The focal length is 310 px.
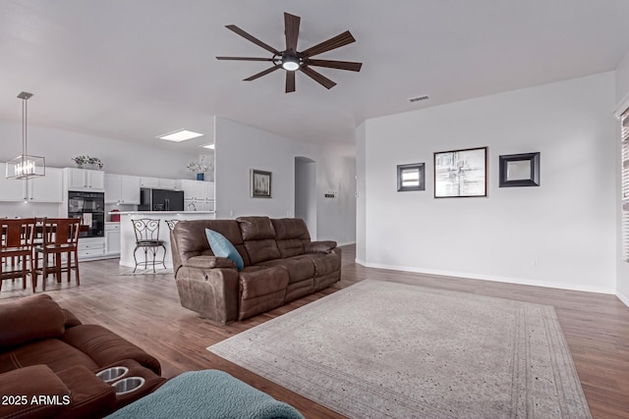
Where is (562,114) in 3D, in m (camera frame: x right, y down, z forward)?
(3.53, -1.36, 4.42)

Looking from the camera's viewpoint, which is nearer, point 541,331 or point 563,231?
point 541,331

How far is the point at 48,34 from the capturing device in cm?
318

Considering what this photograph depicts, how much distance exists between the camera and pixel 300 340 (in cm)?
261

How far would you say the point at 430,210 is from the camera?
217 inches

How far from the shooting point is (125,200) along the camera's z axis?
306 inches

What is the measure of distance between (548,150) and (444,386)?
4143 mm

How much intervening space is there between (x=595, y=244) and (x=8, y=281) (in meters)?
8.88

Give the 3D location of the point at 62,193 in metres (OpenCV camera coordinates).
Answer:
(-5.53, -0.35, 6.82)

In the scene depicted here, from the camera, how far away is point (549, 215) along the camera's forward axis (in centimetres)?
450

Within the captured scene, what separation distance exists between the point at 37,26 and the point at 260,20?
2.18 meters

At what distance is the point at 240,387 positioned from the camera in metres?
0.74

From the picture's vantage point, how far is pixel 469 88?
4684mm

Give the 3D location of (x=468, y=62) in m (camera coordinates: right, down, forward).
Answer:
(1.90, -1.82, 3.84)

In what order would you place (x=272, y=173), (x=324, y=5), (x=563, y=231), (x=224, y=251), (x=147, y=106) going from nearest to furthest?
1. (x=324, y=5)
2. (x=224, y=251)
3. (x=563, y=231)
4. (x=147, y=106)
5. (x=272, y=173)

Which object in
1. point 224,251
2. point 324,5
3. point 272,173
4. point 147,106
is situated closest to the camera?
point 324,5

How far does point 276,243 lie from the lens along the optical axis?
4449mm

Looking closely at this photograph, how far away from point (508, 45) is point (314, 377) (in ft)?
12.8

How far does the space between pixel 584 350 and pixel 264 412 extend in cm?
292

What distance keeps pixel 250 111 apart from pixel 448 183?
377 cm

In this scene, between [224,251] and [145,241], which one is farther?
[145,241]

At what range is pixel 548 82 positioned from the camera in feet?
14.7

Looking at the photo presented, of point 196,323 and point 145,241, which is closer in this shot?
point 196,323
